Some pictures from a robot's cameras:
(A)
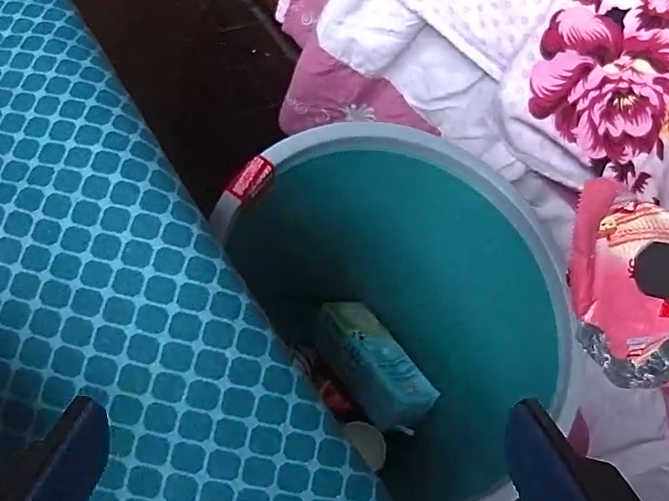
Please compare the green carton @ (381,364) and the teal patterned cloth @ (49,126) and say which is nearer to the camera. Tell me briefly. That would be the teal patterned cloth.
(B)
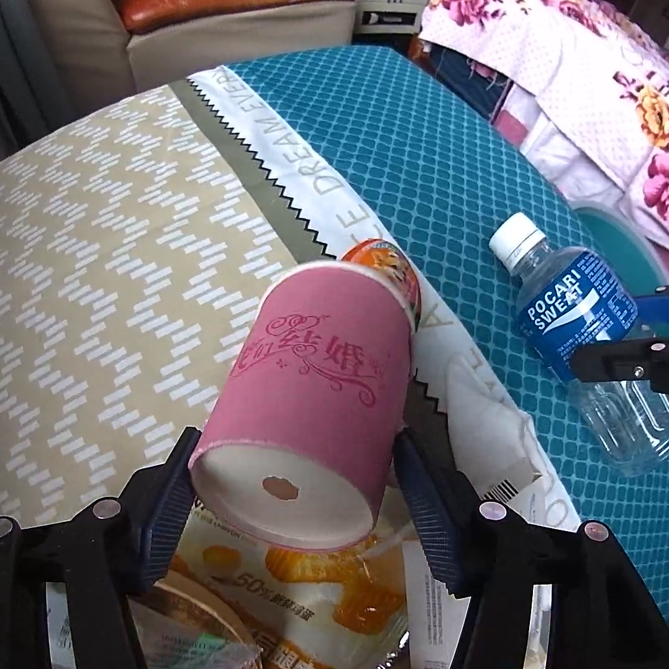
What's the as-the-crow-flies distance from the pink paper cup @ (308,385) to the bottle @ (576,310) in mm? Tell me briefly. That's roughly 152 millimeters.
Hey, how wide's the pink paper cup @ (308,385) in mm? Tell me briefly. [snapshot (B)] Approximately 57 millimeters.
